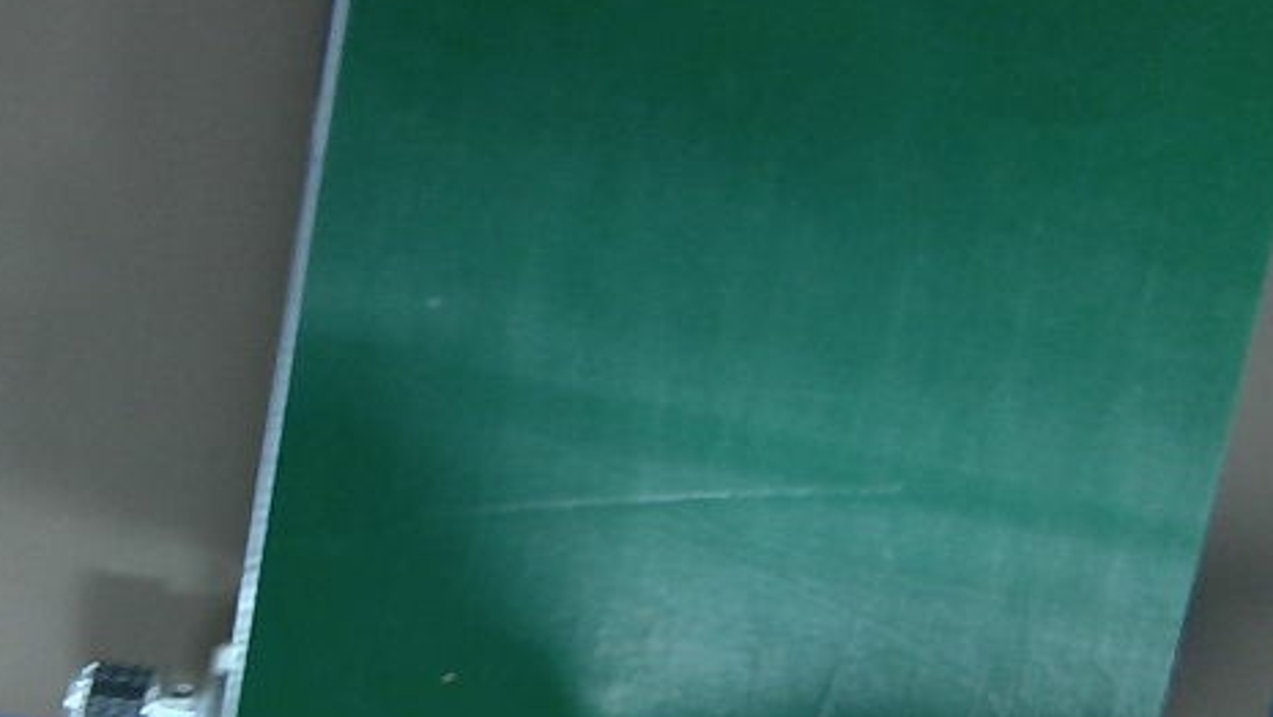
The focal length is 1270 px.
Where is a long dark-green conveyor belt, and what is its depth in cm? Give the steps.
Location: (784, 275)
Endpoints: (274, 427), (1191, 570)
Span in the image = sqrt((1191 - 274)**2 + (570 - 427)**2) = 928 px
Actual span ~ 14.6 cm
Depth = focal length * actual span / span in the image = 1270 * 14.6 / 928 = 20.0 cm
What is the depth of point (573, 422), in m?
0.189
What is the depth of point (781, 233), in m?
0.190
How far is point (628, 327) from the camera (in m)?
0.188
